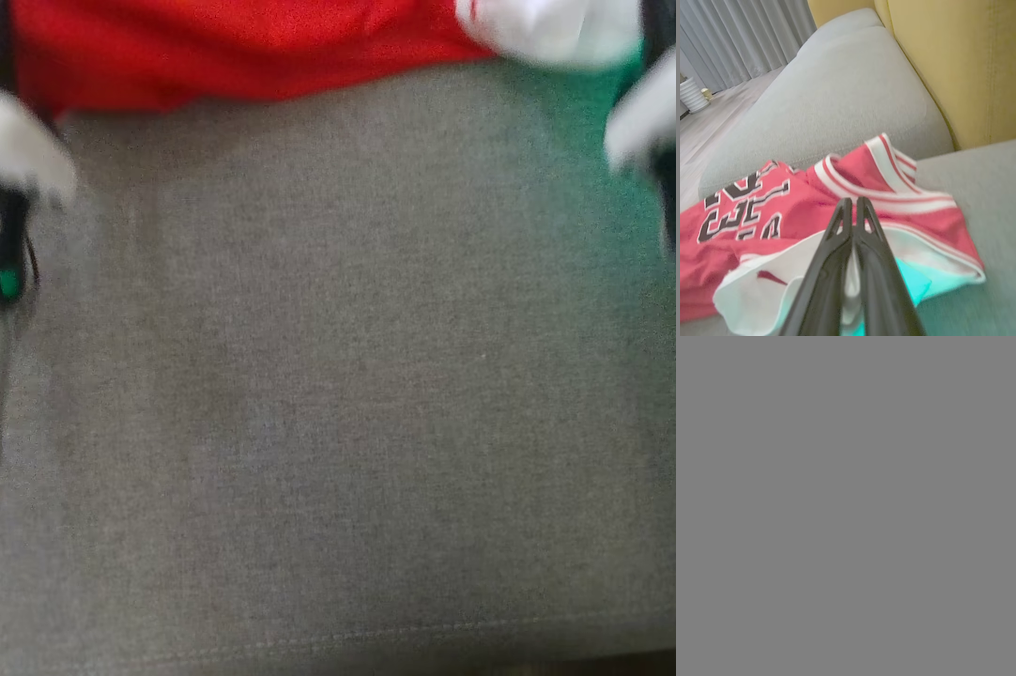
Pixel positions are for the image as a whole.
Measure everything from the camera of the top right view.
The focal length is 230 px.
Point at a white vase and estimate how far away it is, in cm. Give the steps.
Pixel: (688, 93)
Opposite edges: (681, 102), (700, 89)
Span in pixels = √((700 − 681)² + (102 − 89)²) = 23 px
Real span ≈ 29.0 cm
Distance = focal length × real span ÷ span in pixels = 230 × 29.0 ÷ 23 = 290.0 cm
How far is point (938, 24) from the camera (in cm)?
37.0
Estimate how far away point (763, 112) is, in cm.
61.7
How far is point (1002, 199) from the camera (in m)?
0.187
